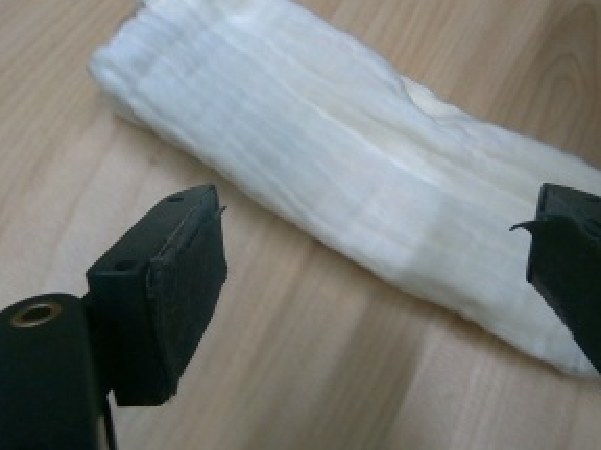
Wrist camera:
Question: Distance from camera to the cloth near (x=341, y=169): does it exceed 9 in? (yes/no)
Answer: No

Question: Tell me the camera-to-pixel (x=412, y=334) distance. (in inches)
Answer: 5.2

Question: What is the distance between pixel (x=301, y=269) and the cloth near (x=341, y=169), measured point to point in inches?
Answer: 1.3

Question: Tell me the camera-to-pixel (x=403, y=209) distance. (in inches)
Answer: 5.4

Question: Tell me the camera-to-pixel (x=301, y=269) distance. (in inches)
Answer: 5.5

